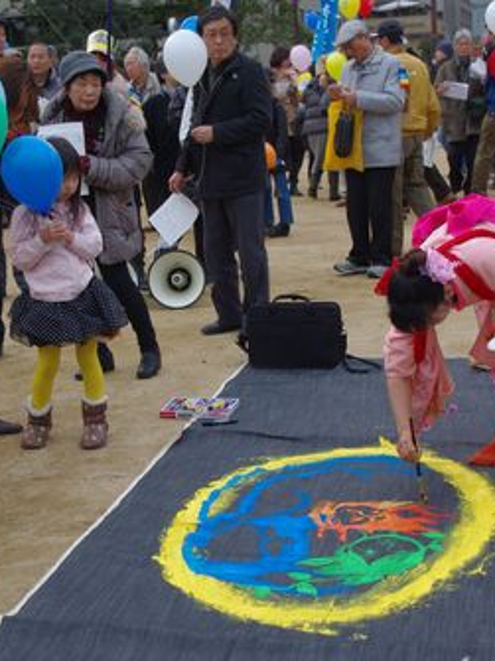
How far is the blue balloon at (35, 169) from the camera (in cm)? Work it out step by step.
Edge pixels: (33, 135), (34, 213)
True size ≈ 31.2 cm
Apparent size = √((34 - 33)² + (213 - 135)²) = 78 px
Focal length ≈ 1070 px
Distance = focal length · true size / apparent size = 1070 · 31.2 / 78 = 428.0 cm
